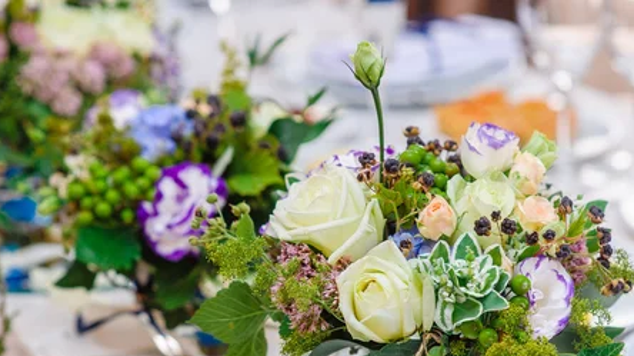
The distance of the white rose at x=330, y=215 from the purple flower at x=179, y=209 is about twenty-six centimetres.
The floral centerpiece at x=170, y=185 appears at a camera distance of one hundred twelve centimetres.
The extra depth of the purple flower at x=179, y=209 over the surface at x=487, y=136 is twenty-one centimetres.
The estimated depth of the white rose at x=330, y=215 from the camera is eighty-nine centimetres.
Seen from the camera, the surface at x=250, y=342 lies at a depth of ninety-seven centimetres.
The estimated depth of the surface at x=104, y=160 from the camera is one hundred seventeen centimetres.
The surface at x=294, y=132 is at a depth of one hundred eighteen centimetres.
